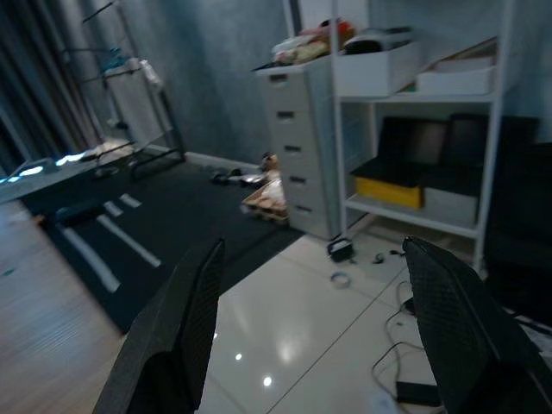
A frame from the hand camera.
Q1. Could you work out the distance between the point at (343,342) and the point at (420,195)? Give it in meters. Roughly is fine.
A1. 0.59 meters

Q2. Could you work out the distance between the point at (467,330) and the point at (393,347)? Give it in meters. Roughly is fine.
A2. 1.08 meters

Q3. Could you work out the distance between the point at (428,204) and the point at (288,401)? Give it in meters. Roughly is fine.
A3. 0.80 meters

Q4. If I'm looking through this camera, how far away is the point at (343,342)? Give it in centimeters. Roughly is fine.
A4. 107 centimeters

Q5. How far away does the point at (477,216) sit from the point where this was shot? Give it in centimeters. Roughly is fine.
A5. 113 centimeters

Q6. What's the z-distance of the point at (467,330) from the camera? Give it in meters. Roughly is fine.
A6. 0.07 meters

